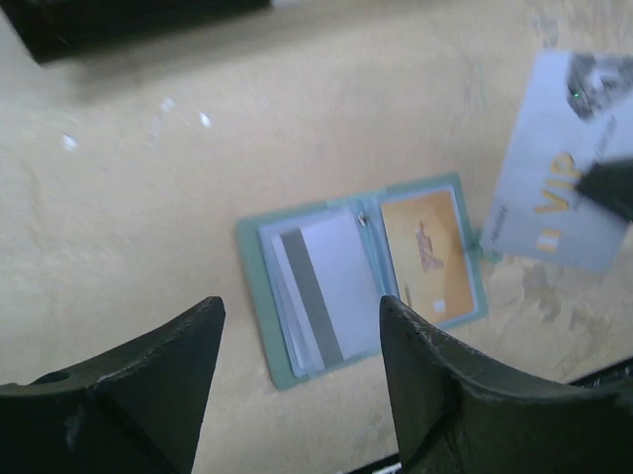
| the gold card size along longest axis (centimeters) | 9 |
| the gold card distance to camera (centimeters) | 26 |
